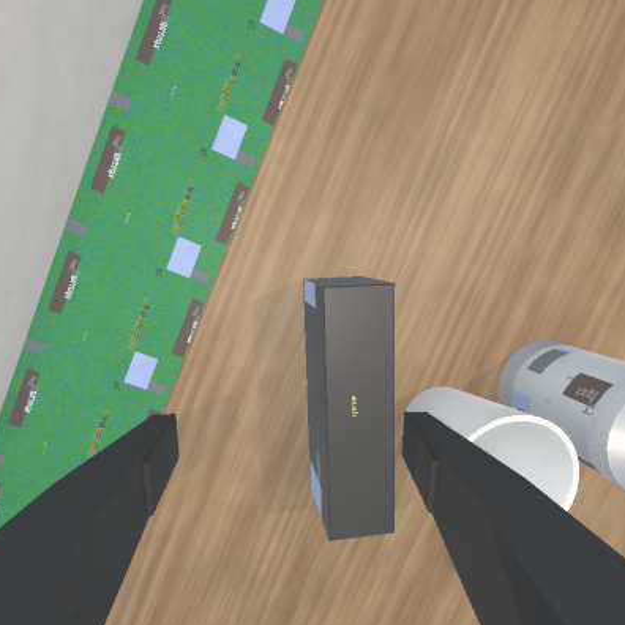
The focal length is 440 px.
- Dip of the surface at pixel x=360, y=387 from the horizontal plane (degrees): 0 deg
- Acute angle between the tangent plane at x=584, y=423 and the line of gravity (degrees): 0 deg
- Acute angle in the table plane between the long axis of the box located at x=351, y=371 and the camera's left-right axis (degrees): 88 deg
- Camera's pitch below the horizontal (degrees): 77 deg
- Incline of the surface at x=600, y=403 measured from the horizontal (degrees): 90 deg
